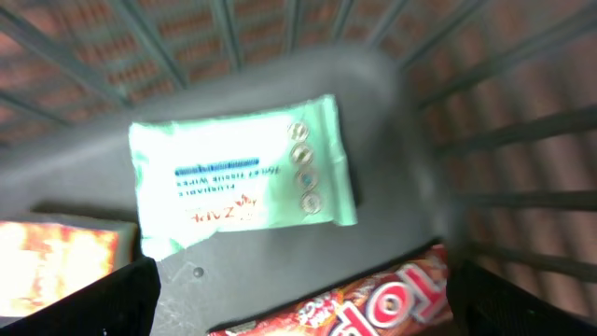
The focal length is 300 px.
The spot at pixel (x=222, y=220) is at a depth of 0.177 metres.
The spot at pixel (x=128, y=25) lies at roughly 0.122 metres from the camera.
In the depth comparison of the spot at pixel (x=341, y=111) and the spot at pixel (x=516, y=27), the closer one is the spot at pixel (x=516, y=27).
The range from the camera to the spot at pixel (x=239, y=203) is 0.180 metres.
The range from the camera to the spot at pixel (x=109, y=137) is 0.193 metres.
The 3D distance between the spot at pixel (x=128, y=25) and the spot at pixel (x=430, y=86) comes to 0.168 metres.
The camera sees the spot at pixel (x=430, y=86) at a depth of 0.191 metres.
